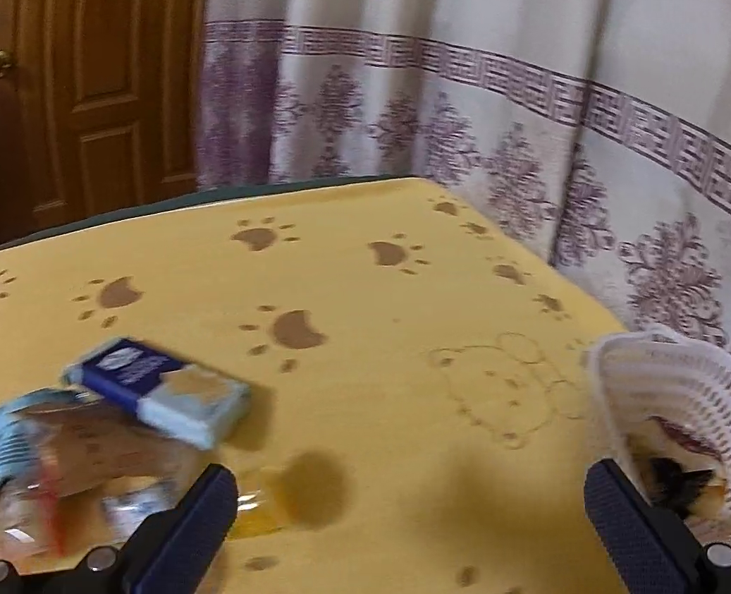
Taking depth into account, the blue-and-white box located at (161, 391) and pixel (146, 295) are 14cm apart.
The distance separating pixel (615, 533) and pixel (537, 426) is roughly 21cm.
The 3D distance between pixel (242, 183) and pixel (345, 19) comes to 41cm.
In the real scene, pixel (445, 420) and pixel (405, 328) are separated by 9cm, point to point.
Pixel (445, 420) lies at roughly 27cm from the camera.
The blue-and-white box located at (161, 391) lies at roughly 23cm from the camera.
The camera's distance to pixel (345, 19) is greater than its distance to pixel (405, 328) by 27cm.
